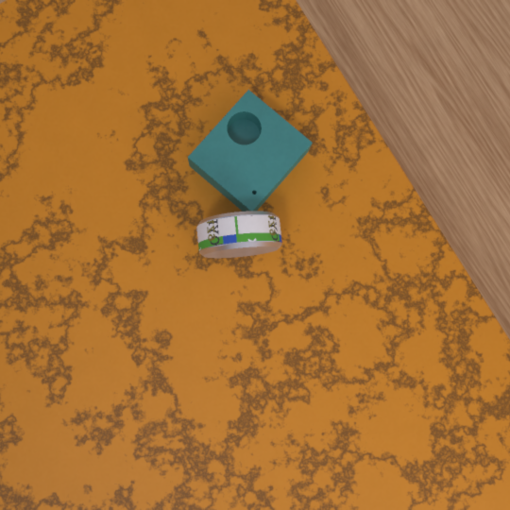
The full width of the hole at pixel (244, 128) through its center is 0.04 m.
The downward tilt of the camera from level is 83°.
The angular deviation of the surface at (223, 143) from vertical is 90°.
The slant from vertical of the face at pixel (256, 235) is 69°.
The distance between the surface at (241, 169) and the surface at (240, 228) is 0.09 m.
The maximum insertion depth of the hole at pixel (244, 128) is 0.02 m.
